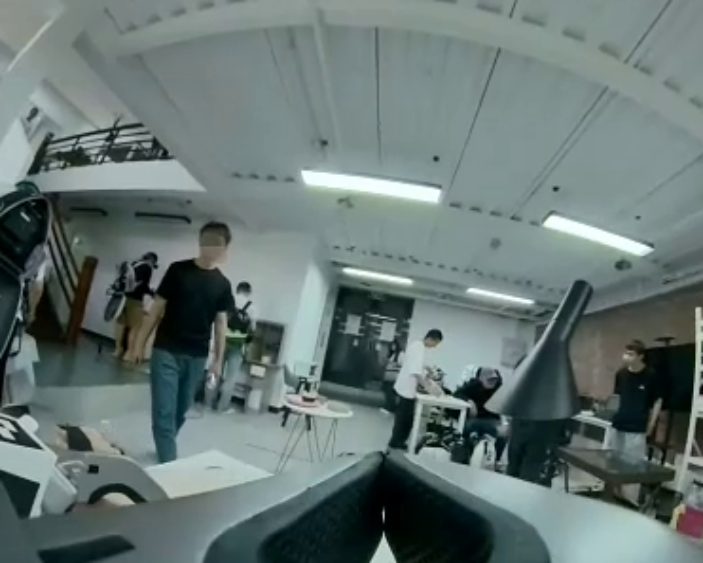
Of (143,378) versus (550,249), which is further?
(550,249)

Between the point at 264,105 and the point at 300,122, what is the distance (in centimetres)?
34.4

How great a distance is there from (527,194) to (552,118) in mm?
955

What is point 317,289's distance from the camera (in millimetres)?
4990

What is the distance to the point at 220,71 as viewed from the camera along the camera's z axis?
78.38 inches

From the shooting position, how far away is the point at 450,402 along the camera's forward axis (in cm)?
284.6

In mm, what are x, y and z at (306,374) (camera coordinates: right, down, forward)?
(-746, 1464, 4405)

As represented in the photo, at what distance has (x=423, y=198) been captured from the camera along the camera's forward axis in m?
2.405

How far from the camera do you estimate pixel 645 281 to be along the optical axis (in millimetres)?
2844

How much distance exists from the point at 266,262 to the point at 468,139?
3458 millimetres

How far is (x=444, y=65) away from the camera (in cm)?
159.8

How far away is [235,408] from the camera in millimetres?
3599

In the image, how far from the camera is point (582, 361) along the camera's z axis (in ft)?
12.843

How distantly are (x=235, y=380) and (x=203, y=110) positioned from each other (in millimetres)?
3062

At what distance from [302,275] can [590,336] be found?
16.487 ft

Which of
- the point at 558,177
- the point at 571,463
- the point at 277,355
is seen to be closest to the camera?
the point at 571,463

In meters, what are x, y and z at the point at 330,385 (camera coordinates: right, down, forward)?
(-0.399, 1.854, 4.912)

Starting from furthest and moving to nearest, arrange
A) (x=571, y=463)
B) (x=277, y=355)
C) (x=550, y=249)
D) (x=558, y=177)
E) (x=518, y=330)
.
(x=518, y=330)
(x=277, y=355)
(x=550, y=249)
(x=558, y=177)
(x=571, y=463)

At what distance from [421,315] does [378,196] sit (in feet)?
8.323

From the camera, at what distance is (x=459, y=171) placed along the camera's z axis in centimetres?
253.4

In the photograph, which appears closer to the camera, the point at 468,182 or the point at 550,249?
the point at 468,182

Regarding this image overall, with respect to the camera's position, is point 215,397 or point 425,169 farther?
point 215,397

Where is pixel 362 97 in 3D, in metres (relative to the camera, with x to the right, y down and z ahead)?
(0.059, -1.414, 2.043)
